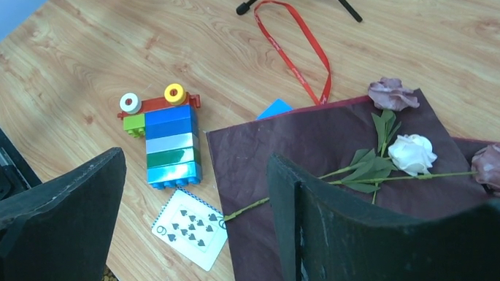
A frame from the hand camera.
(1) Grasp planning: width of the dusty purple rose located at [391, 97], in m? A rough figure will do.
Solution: 0.05
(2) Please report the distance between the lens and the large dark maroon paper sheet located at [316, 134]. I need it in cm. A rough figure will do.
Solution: 38
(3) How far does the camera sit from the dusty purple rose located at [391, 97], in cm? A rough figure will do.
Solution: 36
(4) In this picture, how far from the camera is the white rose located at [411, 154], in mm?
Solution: 328
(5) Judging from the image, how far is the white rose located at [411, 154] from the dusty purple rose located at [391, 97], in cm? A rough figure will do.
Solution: 7
